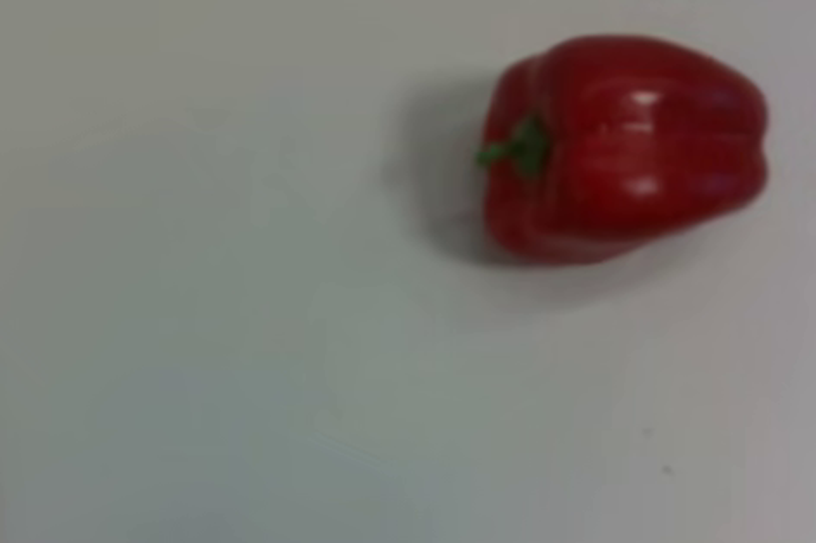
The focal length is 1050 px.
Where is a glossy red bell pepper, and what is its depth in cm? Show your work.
Location: (624, 137)
Endpoints: (483, 149), (761, 149)
Span in pixels = 761 - 483 = 278 px
Real span ≈ 9.0 cm
Depth = focal length * real span / span in pixels = 1050 * 9.0 / 278 = 34.0 cm
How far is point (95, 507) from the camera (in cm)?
35.8
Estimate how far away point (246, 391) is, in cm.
36.0
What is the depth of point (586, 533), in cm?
36.0
